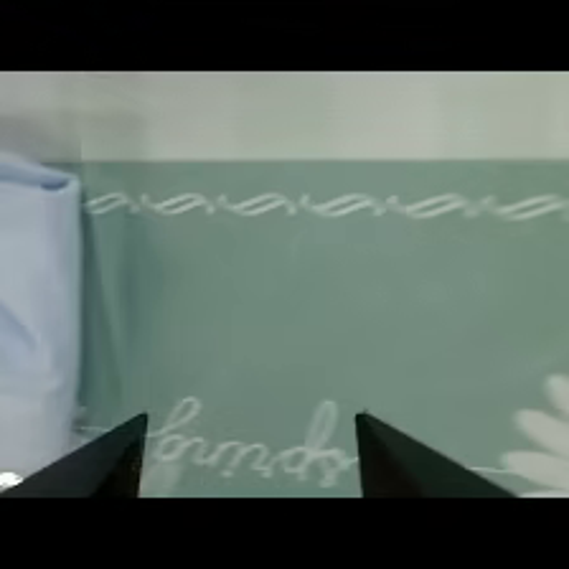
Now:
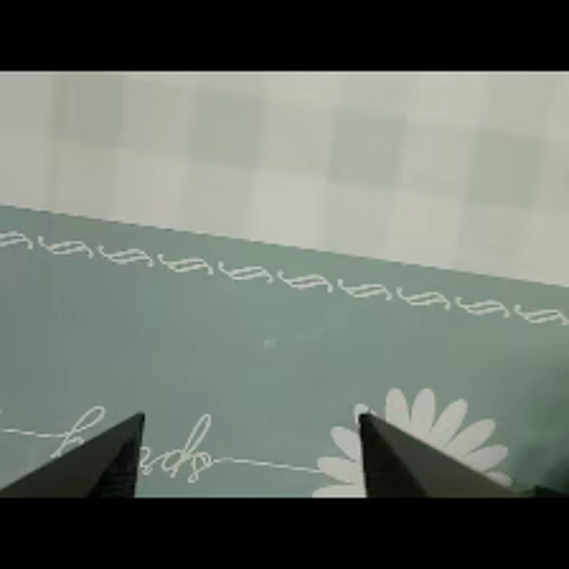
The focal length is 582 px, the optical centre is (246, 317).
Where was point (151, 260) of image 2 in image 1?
[223, 205]
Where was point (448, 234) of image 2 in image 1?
out of view
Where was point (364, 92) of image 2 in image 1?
out of view
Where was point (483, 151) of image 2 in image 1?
out of view
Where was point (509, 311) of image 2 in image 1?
out of view
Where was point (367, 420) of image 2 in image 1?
on the gripper
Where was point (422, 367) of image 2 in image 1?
out of view
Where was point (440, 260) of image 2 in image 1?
out of view
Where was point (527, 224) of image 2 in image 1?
out of view
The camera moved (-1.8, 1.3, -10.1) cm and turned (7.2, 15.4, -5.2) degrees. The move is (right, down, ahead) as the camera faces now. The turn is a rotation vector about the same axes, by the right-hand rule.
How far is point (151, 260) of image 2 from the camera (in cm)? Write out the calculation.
In image 1: (223, 205)
Lens distortion: small
With the camera's turn undone = (223, 205) rotated by (-7.2, -15.4, 5.2) degrees = (70, 267)
Parallax in x = 70 - 151 = -81 px
Pixels from centre = 70 - 246 = -176 px
Depth = (focal length * move right - pixels from centre * move ahead) / parallax = (582 * (-1.8) - (-176) * (-10.1)) / (-81) = (-1047.6 - 1777.6) / (-81) = -2825.2 / (-81) = 34.9 cm
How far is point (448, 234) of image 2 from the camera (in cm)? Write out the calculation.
In image 1: out of view, so can't triangulate
Estimated depth: about 34.2 cm
